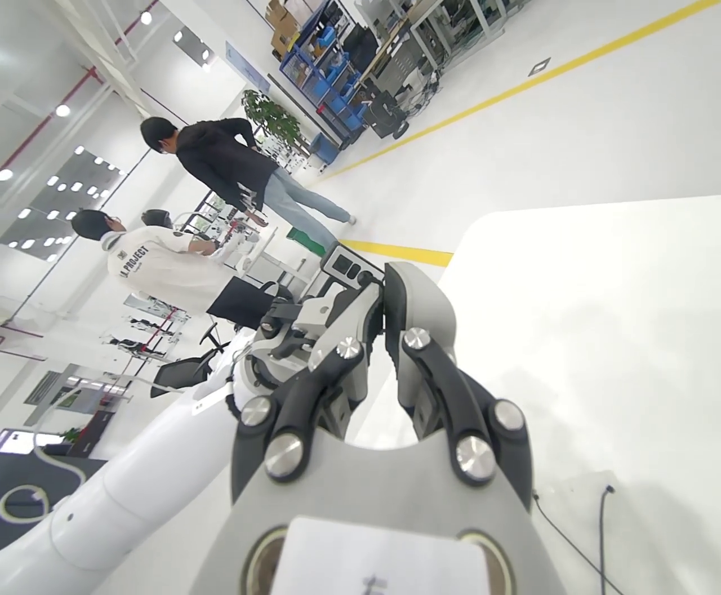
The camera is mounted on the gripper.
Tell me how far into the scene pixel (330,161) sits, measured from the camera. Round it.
5.20 meters
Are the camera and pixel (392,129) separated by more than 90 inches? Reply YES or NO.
YES
